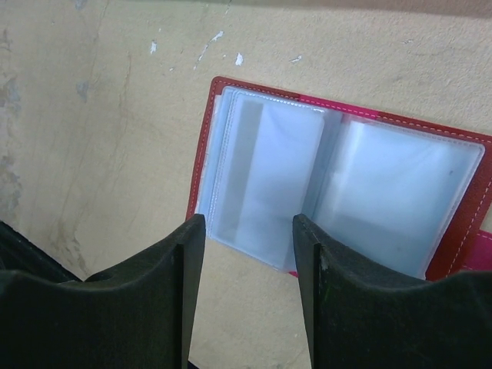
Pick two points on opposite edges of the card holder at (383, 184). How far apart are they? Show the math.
Physical size ~ 15.1 cm
Edges: (197, 161), (455, 220)
Size in pixels = sqrt((455 - 197)**2 + (220 - 161)**2) = 265 px
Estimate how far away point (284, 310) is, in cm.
19.5
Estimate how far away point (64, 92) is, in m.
0.263
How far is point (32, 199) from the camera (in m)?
0.314
